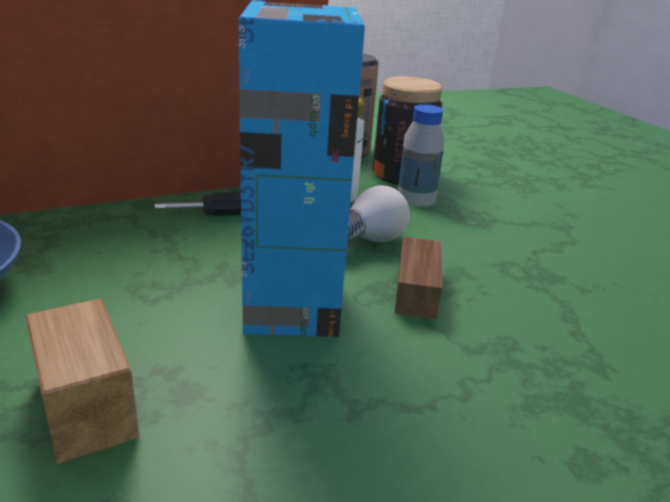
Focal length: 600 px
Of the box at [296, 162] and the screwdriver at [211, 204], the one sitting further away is the screwdriver.
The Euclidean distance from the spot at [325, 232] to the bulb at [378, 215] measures 152 millimeters.
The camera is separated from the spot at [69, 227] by 560 millimeters.
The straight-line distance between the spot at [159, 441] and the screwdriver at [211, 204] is 291 millimeters.
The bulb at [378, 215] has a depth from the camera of 540 millimeters.
